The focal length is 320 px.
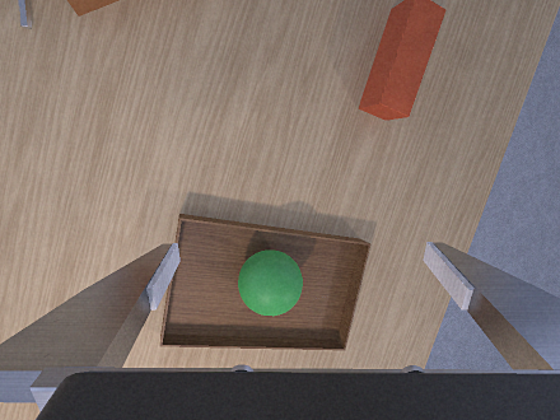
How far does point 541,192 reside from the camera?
170.5 cm

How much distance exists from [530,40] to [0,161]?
0.569m

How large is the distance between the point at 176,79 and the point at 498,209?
5.845ft

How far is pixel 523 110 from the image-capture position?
1.576 meters

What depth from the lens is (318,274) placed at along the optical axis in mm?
365

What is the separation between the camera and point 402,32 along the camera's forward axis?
0.309 metres

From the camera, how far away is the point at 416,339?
0.430 metres

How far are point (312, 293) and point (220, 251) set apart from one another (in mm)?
117

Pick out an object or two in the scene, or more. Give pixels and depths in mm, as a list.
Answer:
- tray [220, 306]: 336 mm
- ball [270, 283]: 283 mm
- block [402, 57]: 311 mm

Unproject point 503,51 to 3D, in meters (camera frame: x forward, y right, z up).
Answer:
(0.393, 0.260, 0.184)

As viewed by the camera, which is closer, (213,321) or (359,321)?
(213,321)

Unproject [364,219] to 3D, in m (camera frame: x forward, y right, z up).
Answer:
(0.375, 0.096, -0.011)

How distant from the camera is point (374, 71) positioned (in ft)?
1.104

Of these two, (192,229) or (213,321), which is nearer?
(192,229)

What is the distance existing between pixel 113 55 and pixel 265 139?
5.88 inches

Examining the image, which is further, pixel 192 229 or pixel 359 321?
pixel 359 321

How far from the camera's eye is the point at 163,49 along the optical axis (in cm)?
28.3

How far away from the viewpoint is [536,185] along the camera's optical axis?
1685 mm
